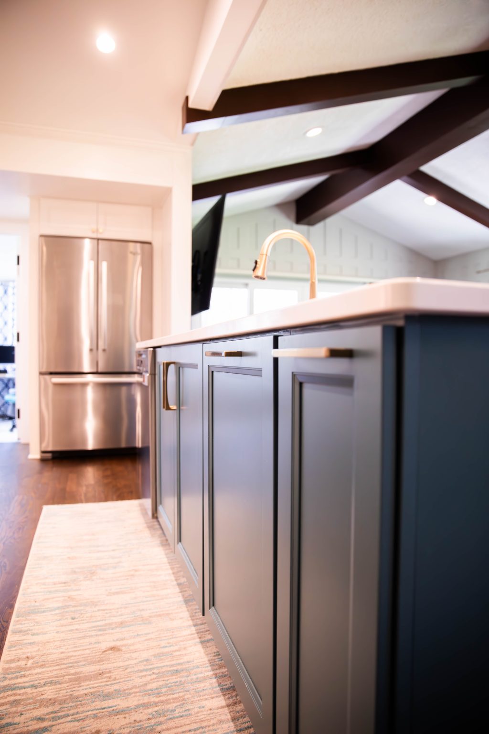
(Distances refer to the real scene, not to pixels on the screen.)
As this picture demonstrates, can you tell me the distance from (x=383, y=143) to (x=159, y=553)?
5.01 m

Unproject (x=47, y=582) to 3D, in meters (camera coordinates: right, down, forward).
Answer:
(-0.73, 0.80, 1.68)

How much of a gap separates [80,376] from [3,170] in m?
1.72

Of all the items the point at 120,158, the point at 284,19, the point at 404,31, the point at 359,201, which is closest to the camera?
the point at 284,19

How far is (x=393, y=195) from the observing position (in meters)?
6.07

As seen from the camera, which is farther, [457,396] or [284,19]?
[284,19]

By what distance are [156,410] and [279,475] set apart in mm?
1448

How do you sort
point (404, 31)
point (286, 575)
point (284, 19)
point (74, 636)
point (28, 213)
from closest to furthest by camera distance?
point (286, 575), point (74, 636), point (284, 19), point (404, 31), point (28, 213)

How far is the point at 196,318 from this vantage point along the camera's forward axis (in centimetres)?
649

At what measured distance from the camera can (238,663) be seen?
3.30ft

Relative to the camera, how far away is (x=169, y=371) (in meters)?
1.79

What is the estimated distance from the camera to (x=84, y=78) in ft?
10.0

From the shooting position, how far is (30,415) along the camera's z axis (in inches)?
159

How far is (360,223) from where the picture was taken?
23.7ft

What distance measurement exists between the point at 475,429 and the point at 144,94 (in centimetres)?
348

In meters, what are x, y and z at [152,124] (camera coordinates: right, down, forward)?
(-0.71, -1.87, 3.50)

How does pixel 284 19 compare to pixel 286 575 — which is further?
pixel 284 19

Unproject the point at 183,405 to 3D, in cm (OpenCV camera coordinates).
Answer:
(-21, 13, 155)

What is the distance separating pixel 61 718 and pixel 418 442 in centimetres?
108

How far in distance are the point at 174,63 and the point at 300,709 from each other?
3438 millimetres

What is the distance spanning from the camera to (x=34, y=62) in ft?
9.60

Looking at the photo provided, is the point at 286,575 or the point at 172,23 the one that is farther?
the point at 172,23

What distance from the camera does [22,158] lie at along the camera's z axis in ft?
11.3
